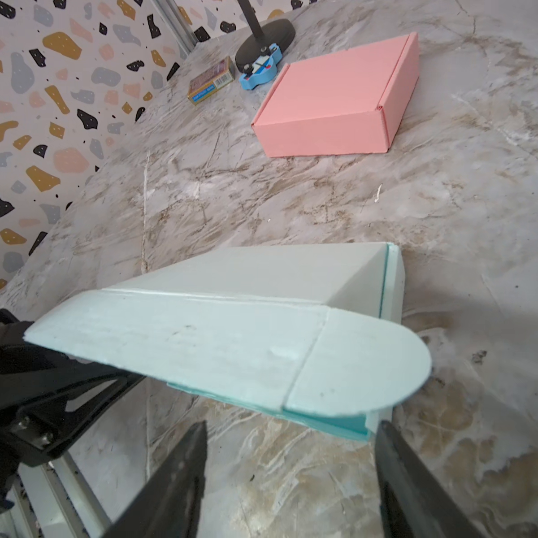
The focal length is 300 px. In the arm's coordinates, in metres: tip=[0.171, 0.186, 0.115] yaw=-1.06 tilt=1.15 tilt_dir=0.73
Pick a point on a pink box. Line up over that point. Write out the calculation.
Pink box: pixel (338, 97)
Spot straight below the gripper: (286, 438)
Offset right in the picture ≈ 0.028 m
Offset up in the picture ≈ 0.274 m
Picture right, in the arm's axes = (cos(yaw), sin(yaw)) = (cos(-1.06), sin(-1.06)) = (0.489, -0.872)
Picture up, in the arm's axes = (-sin(yaw), cos(yaw)) = (0.872, 0.489)
Move = offset right × picture right + offset up × picture up = 0.028 × (0.489, -0.872) + 0.274 × (0.872, 0.489) = (0.253, 0.110) m
New position = tip + move = (0.171, 0.186) + (0.253, 0.110) = (0.424, 0.296) m
Distance to move = √(0.253² + 0.110²) = 0.276 m
Lined up already (within 0.02 m)? 0.276 ≥ 0.02, so no
